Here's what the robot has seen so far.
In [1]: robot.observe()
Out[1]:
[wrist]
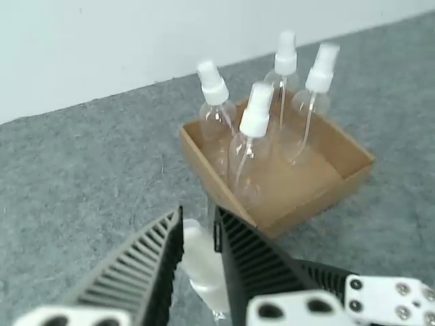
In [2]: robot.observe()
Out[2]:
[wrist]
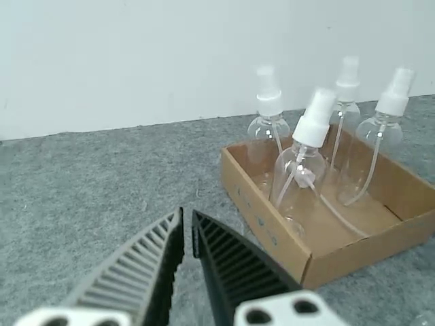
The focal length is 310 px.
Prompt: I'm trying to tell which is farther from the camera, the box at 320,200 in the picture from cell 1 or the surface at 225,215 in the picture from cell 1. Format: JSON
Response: {"estimate": "box at 320,200 in the picture from cell 1"}

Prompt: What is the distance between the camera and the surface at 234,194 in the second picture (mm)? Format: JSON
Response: {"estimate_mm": 337}

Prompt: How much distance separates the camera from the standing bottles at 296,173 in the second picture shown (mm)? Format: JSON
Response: {"estimate_mm": 268}

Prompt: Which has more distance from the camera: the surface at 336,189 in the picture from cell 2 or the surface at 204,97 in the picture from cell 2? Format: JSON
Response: {"estimate": "surface at 204,97 in the picture from cell 2"}

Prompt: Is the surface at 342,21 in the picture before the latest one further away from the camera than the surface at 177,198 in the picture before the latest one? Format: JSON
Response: {"estimate": true}

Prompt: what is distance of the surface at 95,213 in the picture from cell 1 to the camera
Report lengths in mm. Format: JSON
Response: {"estimate_mm": 346}

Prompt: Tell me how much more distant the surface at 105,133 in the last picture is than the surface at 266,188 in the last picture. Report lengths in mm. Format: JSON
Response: {"estimate_mm": 113}

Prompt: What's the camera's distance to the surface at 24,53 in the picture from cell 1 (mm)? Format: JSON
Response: {"estimate_mm": 415}

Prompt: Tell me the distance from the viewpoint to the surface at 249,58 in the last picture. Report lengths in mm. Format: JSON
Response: {"estimate_mm": 470}

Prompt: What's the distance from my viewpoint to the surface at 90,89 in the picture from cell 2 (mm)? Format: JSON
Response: {"estimate_mm": 452}

